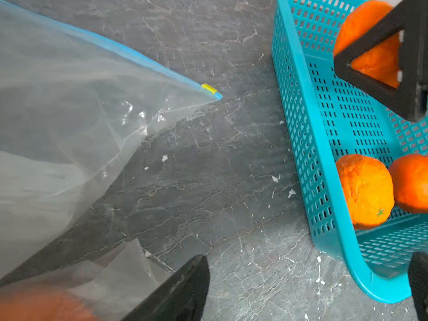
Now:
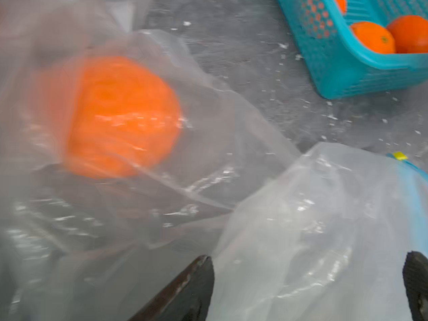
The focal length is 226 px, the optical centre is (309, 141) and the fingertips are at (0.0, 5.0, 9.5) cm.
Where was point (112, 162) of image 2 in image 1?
out of view
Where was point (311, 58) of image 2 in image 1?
[308, 198]
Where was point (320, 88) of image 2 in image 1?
[313, 237]
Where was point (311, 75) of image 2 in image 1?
[307, 219]
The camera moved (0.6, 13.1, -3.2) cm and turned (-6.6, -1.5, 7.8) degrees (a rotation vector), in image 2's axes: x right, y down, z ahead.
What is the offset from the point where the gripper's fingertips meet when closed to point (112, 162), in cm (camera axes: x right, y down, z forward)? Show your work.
Same point in image 1: out of view, so can't triangulate
Depth ≈ 14.4 cm
Right of the camera = (x - centre x) * depth / focal length = (112 - 309) * 14.4 / 226 = -12.6 cm
Down from the camera = (y - centre y) * depth / focal length = (162 - 141) * 14.4 / 226 = 1.3 cm
Offset = (right, down, depth) - fingertips = (-12.6, 1.3, 14.4) - (0.0, 5.0, 9.5) = (-12.6, -3.7, 4.9) cm
Is that point where the fingertips would close? no
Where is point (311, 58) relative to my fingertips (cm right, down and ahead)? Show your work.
Same point in image 1: (308, 198)
Lens distortion: small
Without the rotation = (308, 198) rotated by (6.6, 1.5, -7.8) degrees = (320, 170)
Parallax in y = 170 - 58 = 112 px
Pixels from centre = 170 - 141 = 29 px
Depth = (focal length * move down - pixels from centre * move ahead) / parallax = (226 * 13.1 - 29 * (-3.2)) / 112 = (2960.6 - (-92.8)) / 112 = 3053.4 / 112 = 27.3 cm
Right of the camera ≈ 0.3 cm
Down from the camera ≈ -9.4 cm
Offset = (right, down, depth) - fingertips = (0.3, -9.4, 27.3) - (0.0, 5.0, 9.5) = (0.3, -14.4, 17.8) cm
Is that point where the fingertips would close? no
